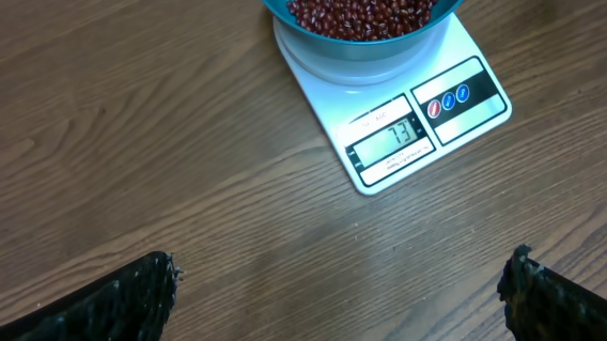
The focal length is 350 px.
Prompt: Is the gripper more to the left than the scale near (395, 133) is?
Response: yes

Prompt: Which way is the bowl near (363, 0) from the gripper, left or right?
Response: right

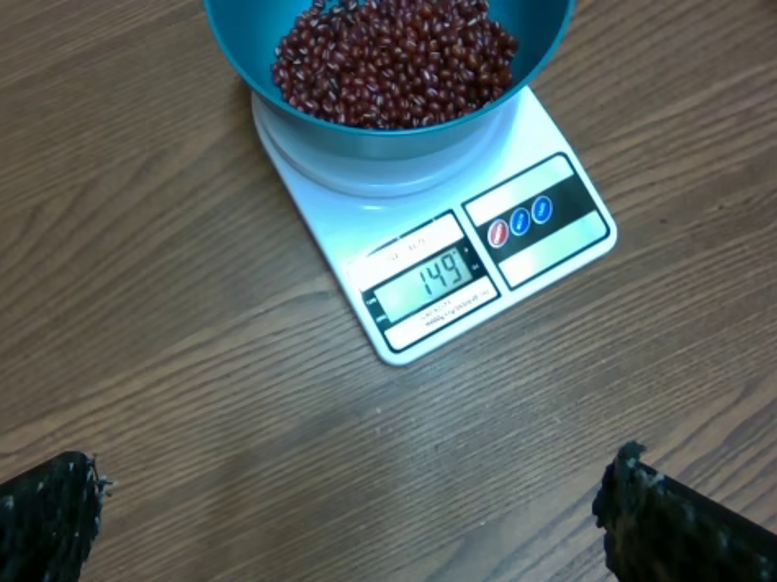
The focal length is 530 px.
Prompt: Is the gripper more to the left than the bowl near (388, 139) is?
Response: yes

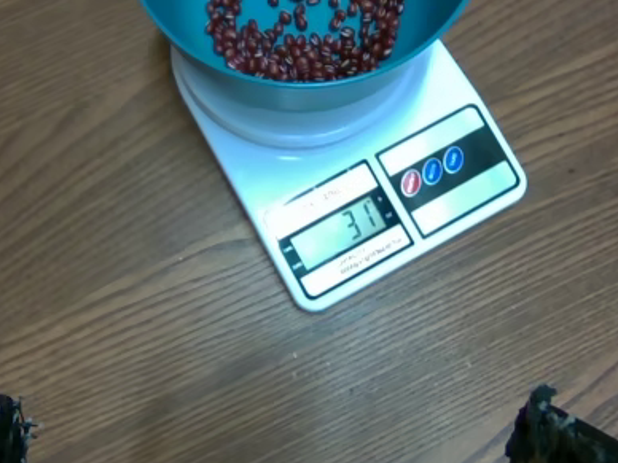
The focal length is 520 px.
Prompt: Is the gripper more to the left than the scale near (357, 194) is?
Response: yes

